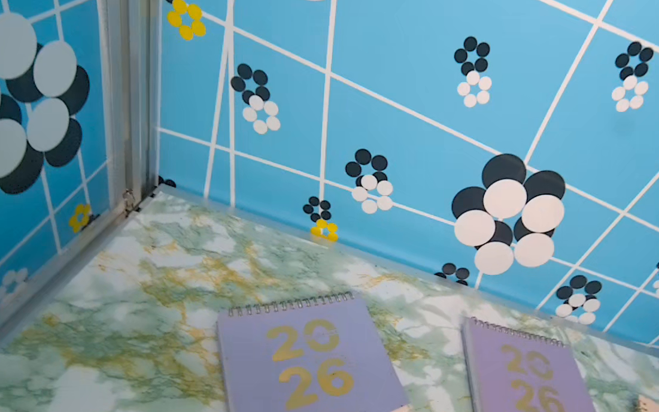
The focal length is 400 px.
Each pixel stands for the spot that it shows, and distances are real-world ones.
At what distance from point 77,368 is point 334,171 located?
30.8cm

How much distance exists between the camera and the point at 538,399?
1.320 feet

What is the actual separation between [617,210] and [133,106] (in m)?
0.586

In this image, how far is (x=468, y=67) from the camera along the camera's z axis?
421 mm

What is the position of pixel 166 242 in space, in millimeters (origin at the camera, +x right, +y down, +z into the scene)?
(-178, 40, 501)

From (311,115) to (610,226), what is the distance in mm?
407

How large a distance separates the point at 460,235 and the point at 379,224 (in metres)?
0.113

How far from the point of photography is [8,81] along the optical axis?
0.348 m

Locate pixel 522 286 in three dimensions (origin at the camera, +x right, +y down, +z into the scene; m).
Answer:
(0.287, 0.111, 0.549)

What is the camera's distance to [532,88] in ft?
1.359

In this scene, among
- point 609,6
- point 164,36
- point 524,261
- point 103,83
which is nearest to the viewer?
point 609,6

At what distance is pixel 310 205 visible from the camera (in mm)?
550

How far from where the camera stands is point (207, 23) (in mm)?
462

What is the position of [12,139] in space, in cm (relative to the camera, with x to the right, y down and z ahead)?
(-23.9, -4.7, 36.8)

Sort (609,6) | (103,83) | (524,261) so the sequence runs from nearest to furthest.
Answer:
(609,6)
(103,83)
(524,261)

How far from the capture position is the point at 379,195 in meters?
0.523

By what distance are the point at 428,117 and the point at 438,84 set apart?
37 millimetres

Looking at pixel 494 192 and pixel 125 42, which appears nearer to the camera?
pixel 125 42

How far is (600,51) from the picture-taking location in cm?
37.9

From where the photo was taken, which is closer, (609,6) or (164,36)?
(609,6)

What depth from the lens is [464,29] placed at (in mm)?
403

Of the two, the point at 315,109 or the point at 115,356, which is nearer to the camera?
the point at 115,356

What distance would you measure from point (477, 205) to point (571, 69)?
184 millimetres
